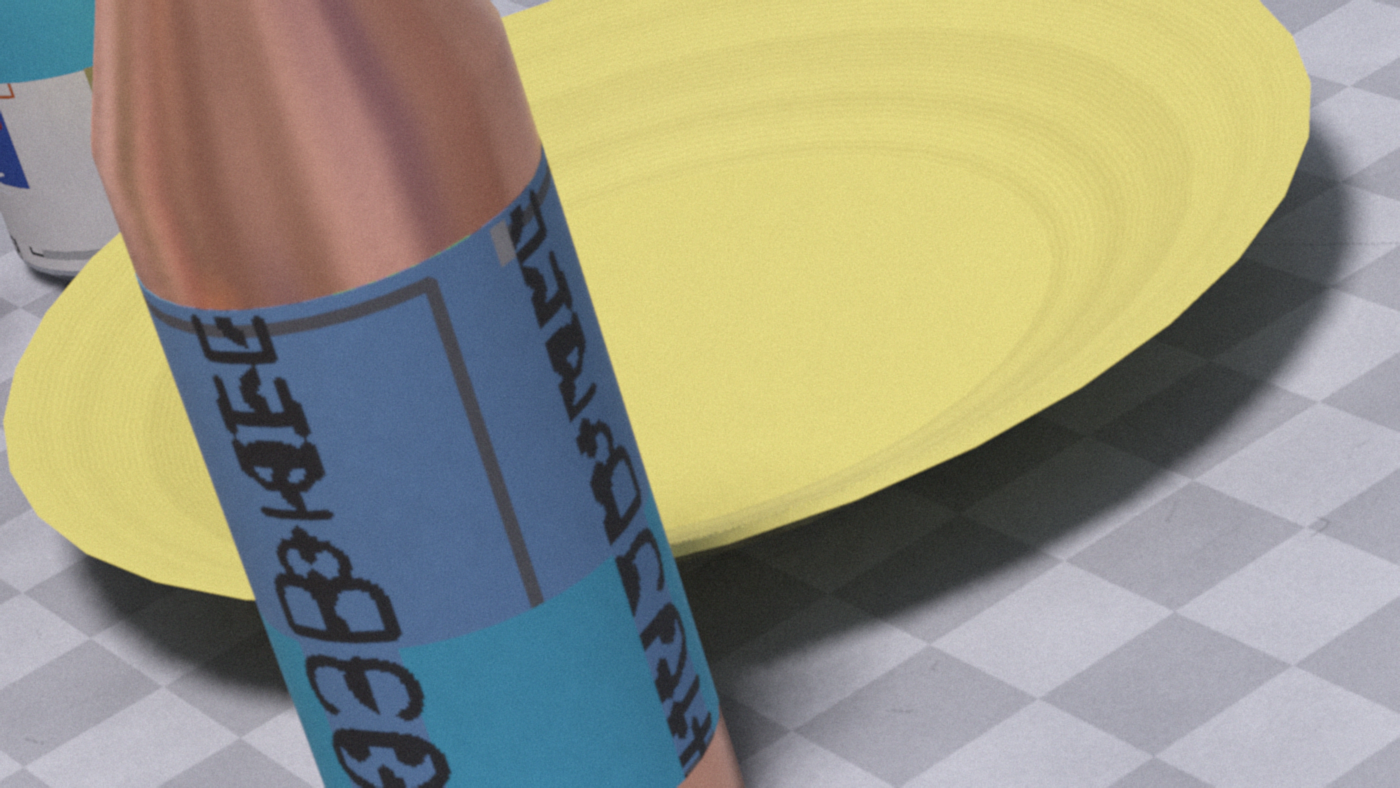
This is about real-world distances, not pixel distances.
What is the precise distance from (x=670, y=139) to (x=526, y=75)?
0.030m

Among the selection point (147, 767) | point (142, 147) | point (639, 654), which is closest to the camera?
point (142, 147)

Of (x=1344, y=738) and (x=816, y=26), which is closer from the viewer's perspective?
(x=1344, y=738)

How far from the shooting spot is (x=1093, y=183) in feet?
2.178

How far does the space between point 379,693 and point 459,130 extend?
0.231ft

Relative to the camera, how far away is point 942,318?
647mm

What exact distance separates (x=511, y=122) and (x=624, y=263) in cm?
19.1

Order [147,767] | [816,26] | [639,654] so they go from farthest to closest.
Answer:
[816,26], [147,767], [639,654]

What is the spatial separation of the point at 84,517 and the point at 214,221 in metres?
0.143

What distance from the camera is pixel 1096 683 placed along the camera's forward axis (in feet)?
1.830

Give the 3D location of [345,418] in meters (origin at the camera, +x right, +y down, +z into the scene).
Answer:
(-0.040, 0.003, 0.500)

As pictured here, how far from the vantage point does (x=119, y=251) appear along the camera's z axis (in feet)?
2.301

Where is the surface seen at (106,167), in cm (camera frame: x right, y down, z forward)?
(-6.7, -2.6, 49.9)

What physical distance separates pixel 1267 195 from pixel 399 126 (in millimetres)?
167

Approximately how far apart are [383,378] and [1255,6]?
0.704ft

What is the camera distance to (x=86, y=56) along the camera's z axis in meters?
0.723

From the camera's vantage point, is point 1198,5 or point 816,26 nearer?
point 1198,5

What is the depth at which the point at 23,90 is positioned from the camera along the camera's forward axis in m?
0.728

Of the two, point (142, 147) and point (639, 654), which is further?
point (639, 654)

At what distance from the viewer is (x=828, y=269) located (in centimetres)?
67.1

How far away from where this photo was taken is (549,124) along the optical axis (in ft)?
2.386

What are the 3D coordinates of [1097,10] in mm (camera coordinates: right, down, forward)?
(62, -60, 693)

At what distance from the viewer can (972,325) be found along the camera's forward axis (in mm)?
643
